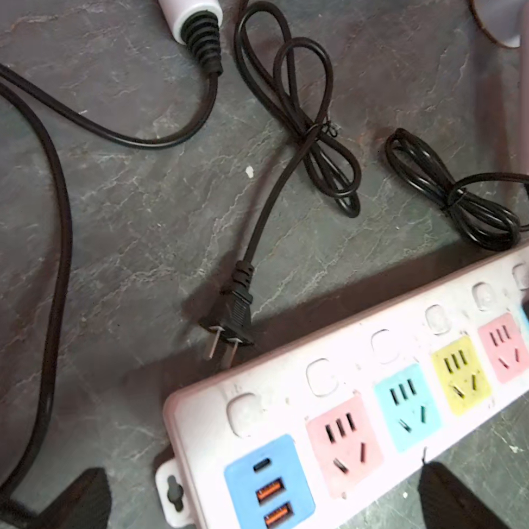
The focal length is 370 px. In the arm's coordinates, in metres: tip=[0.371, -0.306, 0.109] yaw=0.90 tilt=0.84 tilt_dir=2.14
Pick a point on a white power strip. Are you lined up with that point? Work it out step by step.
White power strip: at (356, 402)
Where the gripper would land if lowered straight down: (211, 453)
Gap right in the image ≈ 0.073 m
Gap up in the image ≈ 0.019 m
Image right, in the arm's axes = (cos(yaw), sin(yaw)) = (cos(0.90), sin(0.90)) = (0.622, 0.783)
Image up, in the arm's axes = (-sin(yaw), cos(yaw)) = (-0.783, 0.622)
Move = gap right × image right + gap up × image up = 0.073 × (0.622, 0.783) + 0.019 × (-0.783, 0.622) = (0.031, 0.069) m
Target = tip + move = (0.371, -0.306) + (0.031, 0.069) = (0.402, -0.237) m
Distance to move = √(0.031² + 0.069²) = 0.076 m
Lined up (within 0.02 m)? 0.076 ≥ 0.02, so no
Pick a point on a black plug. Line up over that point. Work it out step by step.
Black plug: at (226, 322)
Where the gripper would land if lowered straight down: (211, 453)
Gap right in the image ≈ 0.007 m
Gap up in the image ≈ 0.054 m
Image right, in the arm's axes = (cos(yaw), sin(yaw)) = (cos(0.90), sin(0.90)) = (0.622, 0.783)
Image up, in the arm's axes = (-sin(yaw), cos(yaw)) = (-0.783, 0.622)
Move = gap right × image right + gap up × image up = 0.007 × (0.622, 0.783) + 0.054 × (-0.783, 0.622) = (-0.038, 0.039) m
Target = tip + move = (0.371, -0.306) + (-0.038, 0.039) = (0.333, -0.267) m
Distance to move = √((-0.038)² + 0.039²) = 0.054 m
Lined up before moving (within 0.02 m)? 0.054 ≥ 0.02, so no
